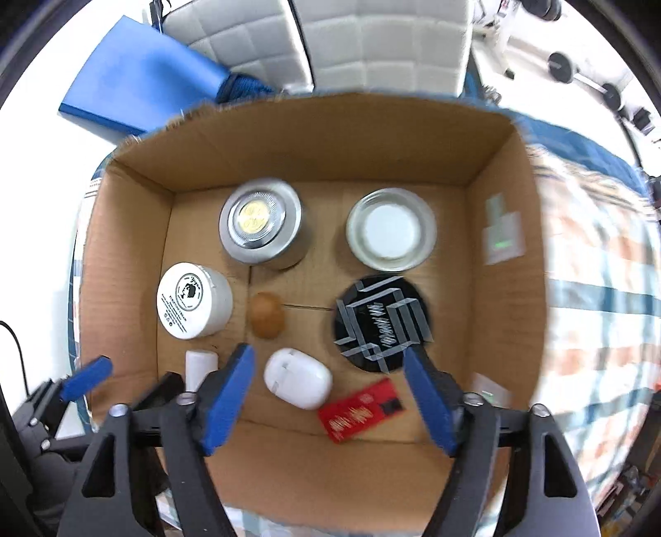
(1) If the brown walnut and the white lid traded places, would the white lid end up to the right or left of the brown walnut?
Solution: Left.
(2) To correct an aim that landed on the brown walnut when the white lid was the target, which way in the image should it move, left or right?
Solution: Right.
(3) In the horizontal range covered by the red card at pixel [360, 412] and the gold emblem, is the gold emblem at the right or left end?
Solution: Left.
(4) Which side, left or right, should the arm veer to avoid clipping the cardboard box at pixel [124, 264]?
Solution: Right.
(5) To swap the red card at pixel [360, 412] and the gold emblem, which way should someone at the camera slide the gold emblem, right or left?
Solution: Right.
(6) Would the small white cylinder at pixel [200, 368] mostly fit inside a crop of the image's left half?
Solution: Yes.
